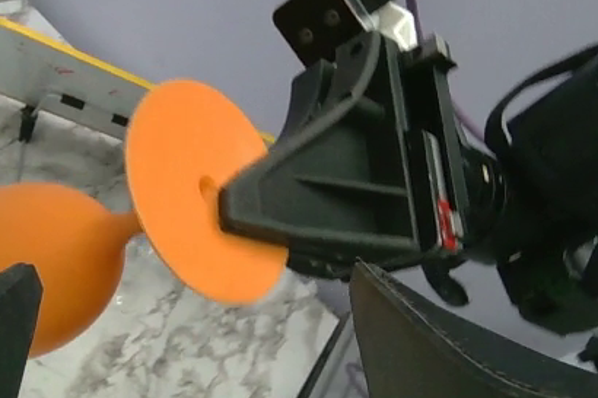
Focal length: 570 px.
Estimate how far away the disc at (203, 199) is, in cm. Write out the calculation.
Actual span ≈ 7.4 cm
Endpoints: (180, 80), (224, 303)
Span in the image = √((224 − 180)² + (303 − 80)²) = 227 px
Distance from the camera = focal length × actual span ÷ span in the image = 570 × 7.4 ÷ 227 = 18.6 cm
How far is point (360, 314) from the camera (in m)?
0.140
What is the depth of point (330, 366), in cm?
79.5
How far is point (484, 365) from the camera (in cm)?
8.1
